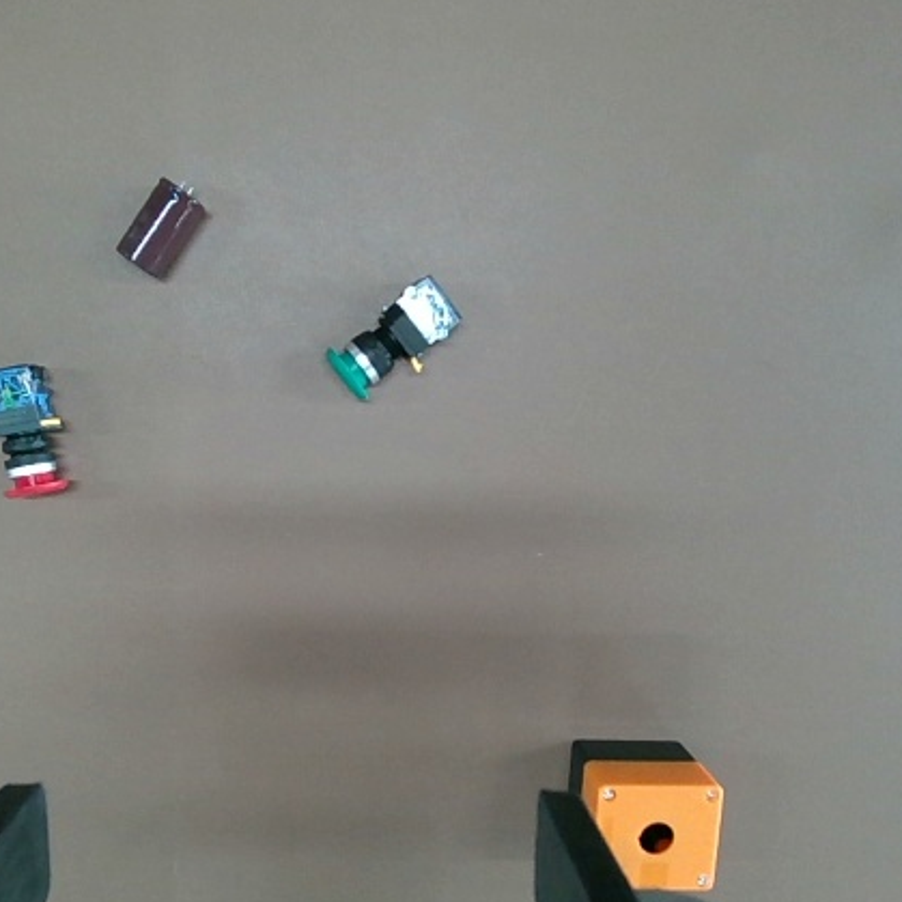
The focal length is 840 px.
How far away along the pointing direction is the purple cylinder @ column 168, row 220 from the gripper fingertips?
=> About 34 centimetres, forward only.
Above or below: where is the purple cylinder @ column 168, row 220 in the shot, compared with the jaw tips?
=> The purple cylinder @ column 168, row 220 appears above the jaw tips in the shot.
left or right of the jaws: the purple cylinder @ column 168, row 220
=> Easy: left.
